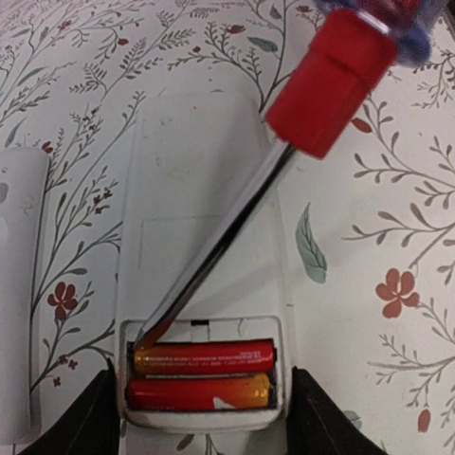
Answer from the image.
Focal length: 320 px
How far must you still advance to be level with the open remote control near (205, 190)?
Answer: 1.7 inches.
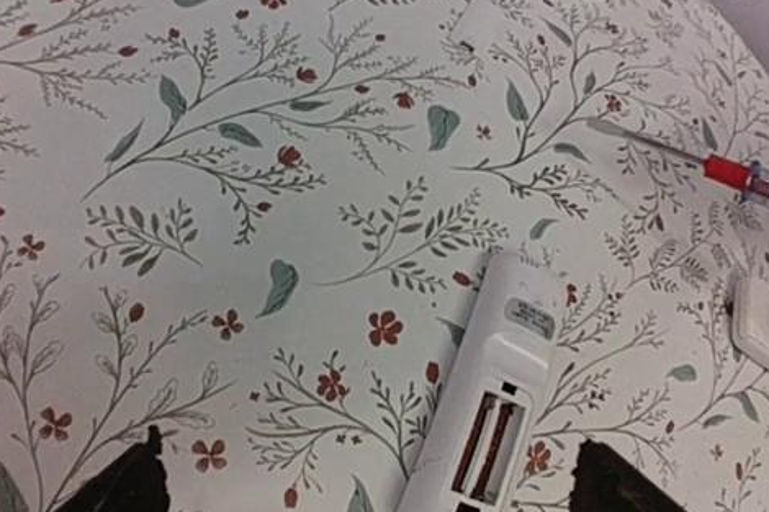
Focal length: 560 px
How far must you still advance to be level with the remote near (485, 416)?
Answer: 3.7 inches.
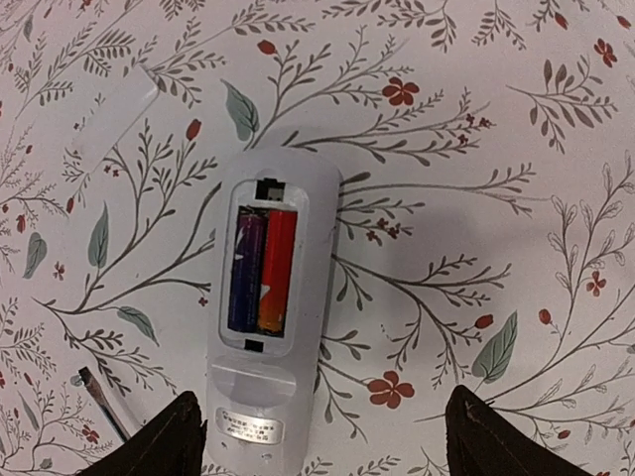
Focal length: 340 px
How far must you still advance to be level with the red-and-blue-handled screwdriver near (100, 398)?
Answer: 1.0 inches.
